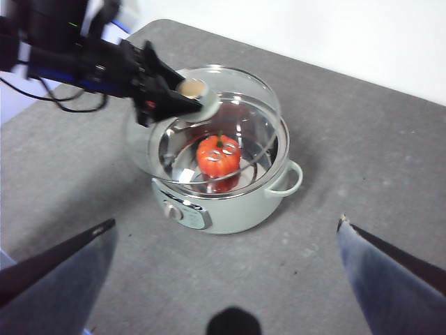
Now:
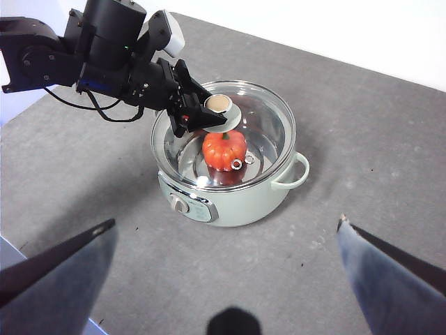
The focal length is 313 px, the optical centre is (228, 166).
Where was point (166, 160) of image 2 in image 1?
[160, 167]
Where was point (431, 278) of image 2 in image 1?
on the gripper
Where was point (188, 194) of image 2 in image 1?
[182, 201]
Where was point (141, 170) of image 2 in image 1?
[134, 176]
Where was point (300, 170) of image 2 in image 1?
[293, 178]
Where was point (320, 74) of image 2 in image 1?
[314, 83]
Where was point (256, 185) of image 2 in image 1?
[250, 193]
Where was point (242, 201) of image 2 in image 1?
[236, 208]
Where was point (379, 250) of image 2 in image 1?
on the gripper
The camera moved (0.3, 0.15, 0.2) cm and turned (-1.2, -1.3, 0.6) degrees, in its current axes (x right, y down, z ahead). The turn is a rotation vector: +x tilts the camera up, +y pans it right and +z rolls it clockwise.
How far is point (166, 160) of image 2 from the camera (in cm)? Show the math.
In image 1: (160, 167)
Lens distortion: small
Corrected for the turn = (160, 167) rotated by (1.2, 1.3, -0.6) degrees = (167, 161)
Parallax in x = 167 - 166 = 1 px, too small to triangulate
Depth by eye ≈ 51.7 cm
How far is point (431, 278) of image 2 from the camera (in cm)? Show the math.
In image 1: it moves with the camera, so can't triangulate
Depth by eye ≈ 8.5 cm
